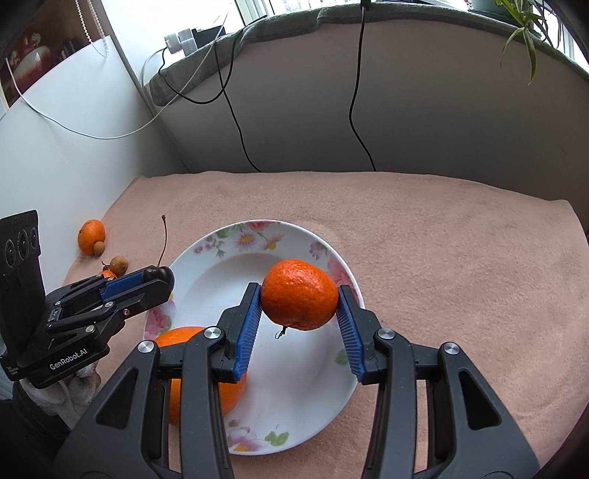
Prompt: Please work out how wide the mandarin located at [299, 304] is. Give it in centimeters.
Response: 4 centimetres

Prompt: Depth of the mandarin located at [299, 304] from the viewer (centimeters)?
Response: 10 centimetres

